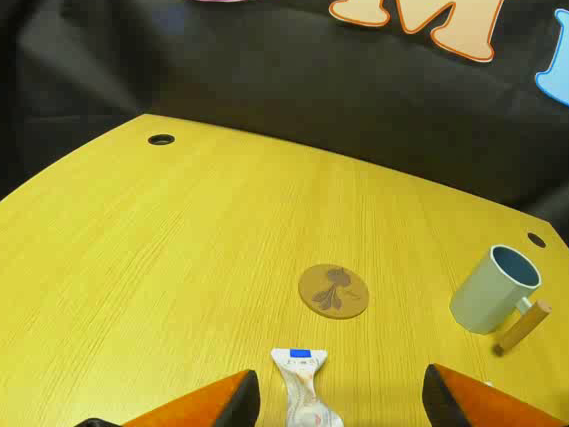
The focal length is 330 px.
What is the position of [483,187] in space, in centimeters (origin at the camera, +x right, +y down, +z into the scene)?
(46.4, -8.1, 64.9)

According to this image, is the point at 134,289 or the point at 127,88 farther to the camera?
the point at 127,88

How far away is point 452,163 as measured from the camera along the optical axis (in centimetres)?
63.4

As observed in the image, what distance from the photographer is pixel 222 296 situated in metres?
0.305

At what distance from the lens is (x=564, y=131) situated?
19.93 inches

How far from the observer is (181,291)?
0.989ft

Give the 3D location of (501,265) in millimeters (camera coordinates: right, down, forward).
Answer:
(242, 63, 295)

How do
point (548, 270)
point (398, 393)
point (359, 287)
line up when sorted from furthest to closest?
point (548, 270)
point (359, 287)
point (398, 393)

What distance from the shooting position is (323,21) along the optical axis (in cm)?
51.1

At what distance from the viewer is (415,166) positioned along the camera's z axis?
66.0cm

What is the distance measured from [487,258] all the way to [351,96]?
0.460 meters

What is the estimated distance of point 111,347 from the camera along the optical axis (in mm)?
231

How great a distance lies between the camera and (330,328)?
0.289 meters

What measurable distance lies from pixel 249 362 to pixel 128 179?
0.366 metres

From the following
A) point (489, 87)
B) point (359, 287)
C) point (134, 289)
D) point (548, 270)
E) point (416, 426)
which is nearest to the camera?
point (416, 426)

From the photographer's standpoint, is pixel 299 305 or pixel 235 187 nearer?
pixel 299 305

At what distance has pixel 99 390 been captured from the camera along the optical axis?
0.192 m

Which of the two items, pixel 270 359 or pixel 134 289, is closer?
pixel 270 359

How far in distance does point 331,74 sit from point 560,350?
0.665m

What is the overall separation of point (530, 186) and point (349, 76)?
1.724 ft

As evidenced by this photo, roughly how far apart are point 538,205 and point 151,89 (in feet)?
3.286

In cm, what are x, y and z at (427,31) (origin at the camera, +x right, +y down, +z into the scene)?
(24.7, -40.9, 47.8)

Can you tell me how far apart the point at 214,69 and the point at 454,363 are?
2.303 feet
